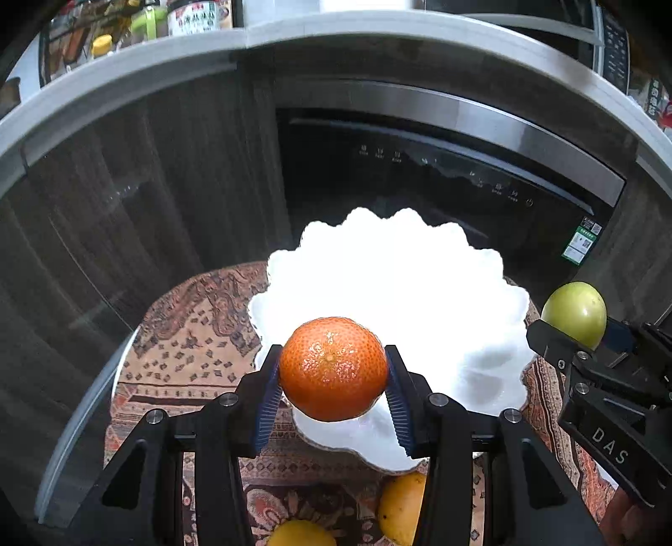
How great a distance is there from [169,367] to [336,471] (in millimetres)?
215

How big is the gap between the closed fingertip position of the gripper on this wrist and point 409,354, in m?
0.159

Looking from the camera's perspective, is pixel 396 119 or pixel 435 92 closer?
pixel 435 92

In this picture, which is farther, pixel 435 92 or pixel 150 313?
pixel 150 313

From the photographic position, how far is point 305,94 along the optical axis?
33.7cm

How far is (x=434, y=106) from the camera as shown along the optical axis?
268mm

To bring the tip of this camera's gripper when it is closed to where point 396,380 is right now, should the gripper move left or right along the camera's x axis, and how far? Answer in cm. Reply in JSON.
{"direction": "right", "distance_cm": 2.3}

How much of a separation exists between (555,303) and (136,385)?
0.398 meters

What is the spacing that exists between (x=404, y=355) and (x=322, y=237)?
16.1 cm

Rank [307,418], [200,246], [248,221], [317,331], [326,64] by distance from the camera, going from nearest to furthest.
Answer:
[317,331] < [307,418] < [326,64] < [200,246] < [248,221]

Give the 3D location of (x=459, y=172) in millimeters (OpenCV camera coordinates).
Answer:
(187, -166, 323)

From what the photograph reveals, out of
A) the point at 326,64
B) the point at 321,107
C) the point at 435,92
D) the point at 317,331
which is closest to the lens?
the point at 317,331

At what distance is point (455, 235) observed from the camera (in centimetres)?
29.2

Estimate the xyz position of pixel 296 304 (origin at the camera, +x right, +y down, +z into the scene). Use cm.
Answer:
(-3.8, 2.0, 27.1)

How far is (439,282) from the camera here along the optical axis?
0.994 ft

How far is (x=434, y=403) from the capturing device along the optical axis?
0.227 feet

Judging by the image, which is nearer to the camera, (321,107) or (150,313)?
(150,313)

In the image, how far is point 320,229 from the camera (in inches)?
11.70

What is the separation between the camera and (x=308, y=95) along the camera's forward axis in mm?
336

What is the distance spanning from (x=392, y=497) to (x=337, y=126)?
47.4 centimetres

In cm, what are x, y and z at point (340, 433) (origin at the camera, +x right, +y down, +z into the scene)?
(0.6, 11.3, 17.6)

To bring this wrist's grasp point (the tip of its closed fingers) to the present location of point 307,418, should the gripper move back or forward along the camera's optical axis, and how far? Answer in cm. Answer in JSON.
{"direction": "forward", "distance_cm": 4.3}

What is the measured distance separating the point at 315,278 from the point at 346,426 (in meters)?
0.165

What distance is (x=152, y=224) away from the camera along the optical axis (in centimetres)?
31.4

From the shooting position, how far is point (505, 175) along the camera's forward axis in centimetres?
28.4

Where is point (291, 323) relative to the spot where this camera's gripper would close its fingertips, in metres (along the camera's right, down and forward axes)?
(-0.041, 0.003, 0.126)

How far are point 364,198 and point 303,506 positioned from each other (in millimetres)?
455
